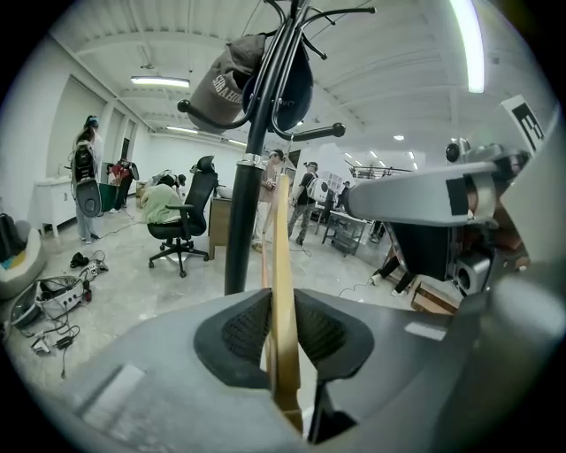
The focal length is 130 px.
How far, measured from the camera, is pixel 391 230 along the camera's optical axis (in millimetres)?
96

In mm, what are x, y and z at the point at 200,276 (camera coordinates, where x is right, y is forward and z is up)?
(-857, 1205, -529)

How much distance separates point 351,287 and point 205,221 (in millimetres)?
2031

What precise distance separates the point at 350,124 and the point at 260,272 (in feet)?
11.581

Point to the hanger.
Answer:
(281, 266)

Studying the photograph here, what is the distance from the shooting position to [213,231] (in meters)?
1.427

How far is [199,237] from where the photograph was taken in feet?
6.322

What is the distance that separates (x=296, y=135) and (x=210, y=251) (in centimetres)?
163.9

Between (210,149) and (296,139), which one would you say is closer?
(296,139)

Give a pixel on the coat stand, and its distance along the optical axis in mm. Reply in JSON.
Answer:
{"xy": [255, 169], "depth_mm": 216}

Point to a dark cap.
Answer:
(227, 88)

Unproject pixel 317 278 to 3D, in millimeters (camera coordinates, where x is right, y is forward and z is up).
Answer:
(462, 1724, -723)

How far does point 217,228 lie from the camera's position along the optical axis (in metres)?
1.441

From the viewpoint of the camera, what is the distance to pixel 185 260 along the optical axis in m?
1.363

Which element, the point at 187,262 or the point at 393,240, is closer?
the point at 393,240

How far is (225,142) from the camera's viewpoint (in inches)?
168.10

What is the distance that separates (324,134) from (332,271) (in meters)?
2.122

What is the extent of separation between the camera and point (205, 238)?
195.0 cm

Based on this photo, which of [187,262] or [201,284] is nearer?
[201,284]

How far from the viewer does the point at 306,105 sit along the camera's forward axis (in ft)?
0.723
